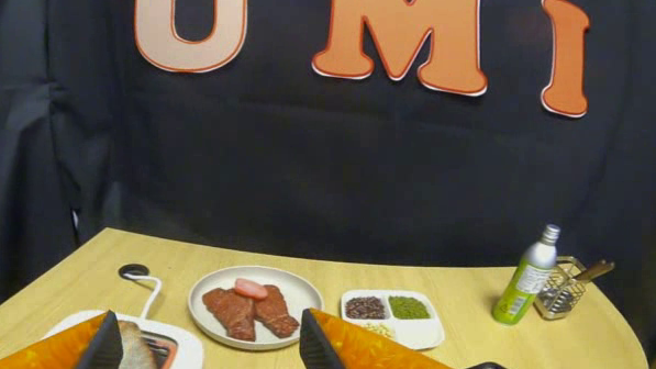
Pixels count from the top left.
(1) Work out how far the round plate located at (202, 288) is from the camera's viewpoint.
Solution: 52.3 centimeters
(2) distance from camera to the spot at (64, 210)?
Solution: 78.8 centimeters
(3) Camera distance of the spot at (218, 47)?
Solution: 69.2 centimeters
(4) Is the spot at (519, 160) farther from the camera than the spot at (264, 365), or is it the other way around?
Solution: the spot at (519, 160)
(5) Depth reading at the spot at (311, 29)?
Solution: 66.7 centimeters
